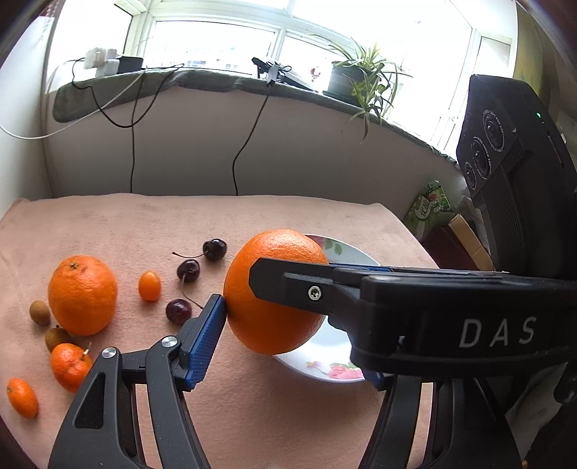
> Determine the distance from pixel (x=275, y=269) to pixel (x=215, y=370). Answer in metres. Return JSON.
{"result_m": 0.125}
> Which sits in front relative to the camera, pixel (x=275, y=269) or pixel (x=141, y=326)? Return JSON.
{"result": "pixel (x=275, y=269)"}
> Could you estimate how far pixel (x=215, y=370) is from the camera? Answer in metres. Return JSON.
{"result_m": 0.152}
